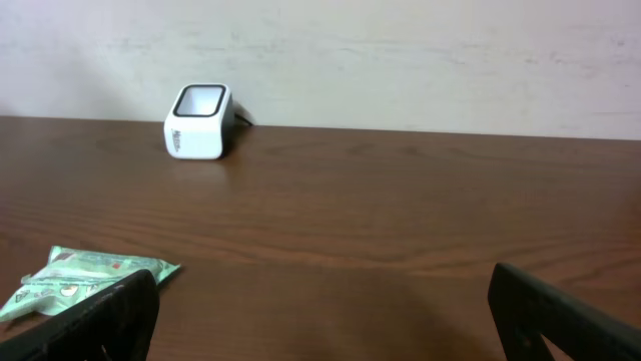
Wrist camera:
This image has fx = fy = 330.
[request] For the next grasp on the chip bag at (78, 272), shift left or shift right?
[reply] Left.
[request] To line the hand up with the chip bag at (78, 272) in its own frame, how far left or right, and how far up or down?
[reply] Left by 20 cm, down by 11 cm.
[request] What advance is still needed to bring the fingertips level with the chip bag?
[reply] 14 cm.
